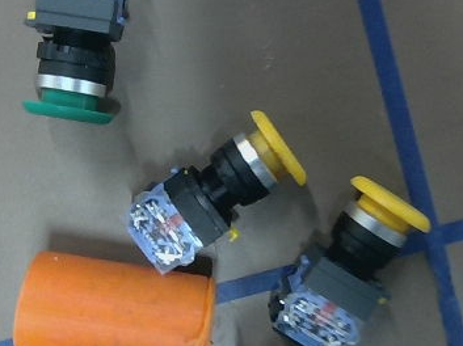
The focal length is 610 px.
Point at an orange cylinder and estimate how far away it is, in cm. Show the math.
Pixel: (91, 311)
Edges: (18, 300), (210, 330)
Size in the image = √((210 − 18)² + (330 − 300)²) = 194 px
True size ≈ 8.0 cm
Distance = focal length × true size ÷ size in the image = 610 × 8.0 ÷ 194 = 25.2 cm
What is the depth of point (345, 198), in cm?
28.6
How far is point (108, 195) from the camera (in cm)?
28.7
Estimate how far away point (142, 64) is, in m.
0.280
